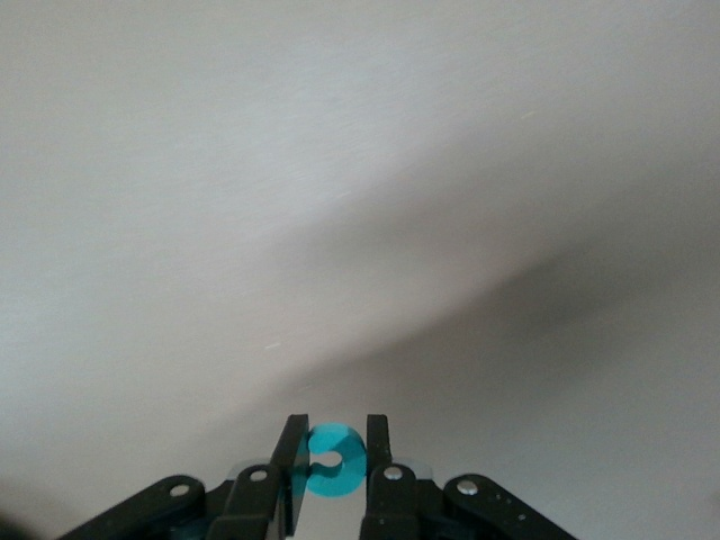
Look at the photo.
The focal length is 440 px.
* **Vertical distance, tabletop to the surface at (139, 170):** 0 in
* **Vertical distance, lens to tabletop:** 8 in
